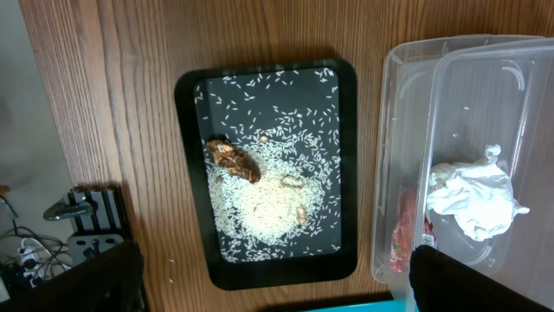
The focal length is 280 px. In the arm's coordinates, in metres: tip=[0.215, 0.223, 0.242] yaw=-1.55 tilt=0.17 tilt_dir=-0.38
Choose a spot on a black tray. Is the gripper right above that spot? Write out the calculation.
Black tray: pixel (331, 264)
Where the gripper would land: (264, 123)
Offset right in the picture: about 0.095 m
Offset up in the picture: about -0.199 m
Picture right, in the arm's axes = (cos(yaw), sin(yaw)) = (cos(-1.55), sin(-1.55)) = (0.021, -1.000)
Picture up, in the arm's axes = (-sin(yaw), cos(yaw)) = (1.000, 0.021)
Move = offset right * picture right + offset up * picture up = 0.095 * (0.021, -1.000) + (-0.199) * (1.000, 0.021) = (-0.197, -0.099) m
Goal = tip + move = (0.215, 0.223) + (-0.197, -0.099) = (0.018, 0.124) m
Distance to move = sqrt((-0.197)^2 + (-0.099)^2) = 0.220 m
Lined up (within 0.02 m)? 0.220 >= 0.02, so no
